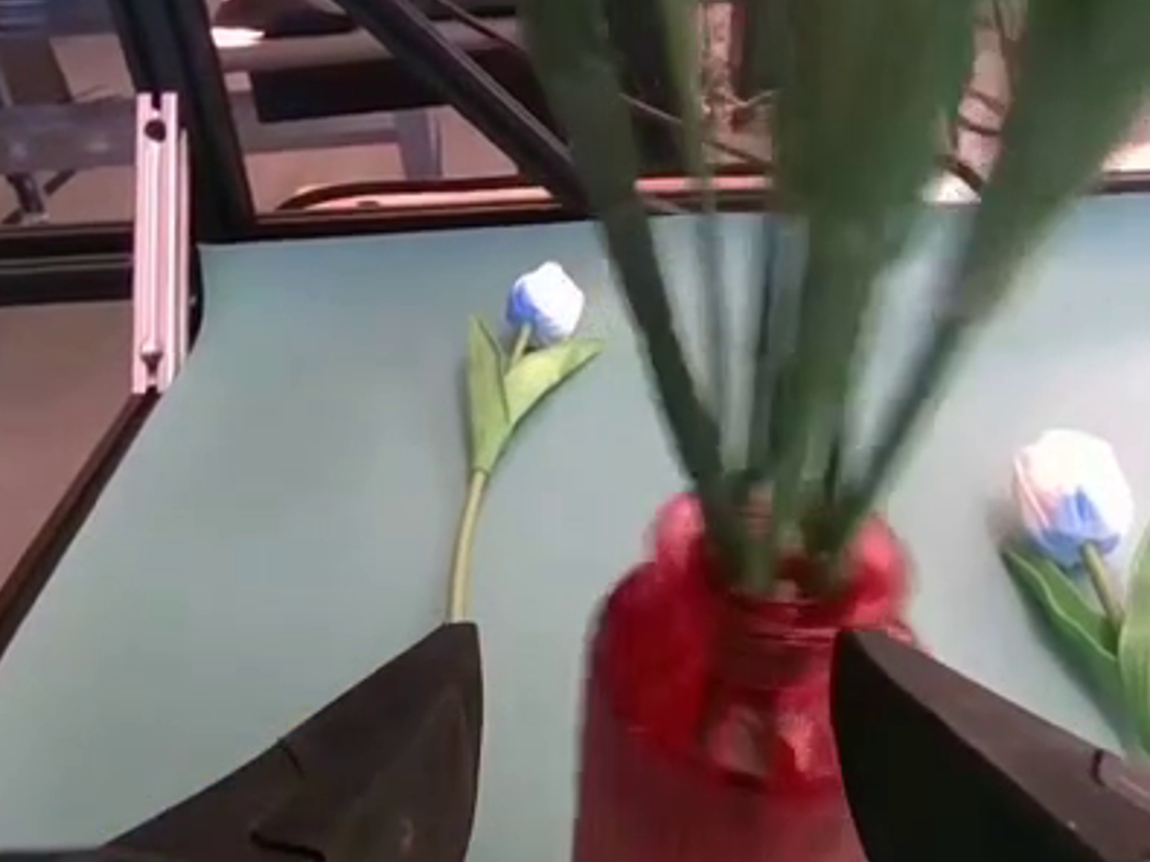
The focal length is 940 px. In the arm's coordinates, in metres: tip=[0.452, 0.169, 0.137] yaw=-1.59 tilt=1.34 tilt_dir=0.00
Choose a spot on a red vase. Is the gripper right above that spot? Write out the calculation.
Red vase: at (714, 811)
Going straight down, the gripper lands at: (670, 819)
Gap right in the image ≈ 0.006 m
Gap up in the image ≈ -0.001 m
Image right, in the arm's axes = (cos(yaw), sin(yaw)) = (cos(-1.59), sin(-1.59)) = (-0.019, -1.000)
Image up, in the arm's axes = (-sin(yaw), cos(yaw)) = (1.000, -0.019)
Move = gap right * image right + gap up * image up = 0.006 * (-0.019, -1.000) + (-0.001) * (1.000, -0.019) = (-0.001, -0.006) m
New position = tip + move = (0.452, 0.169) + (-0.001, -0.006) = (0.451, 0.163) m
Distance to move = sqrt((-0.001)^2 + (-0.006)^2) = 0.006 m
Lined up (within 0.02 m)? 0.006 < 0.02, so yes
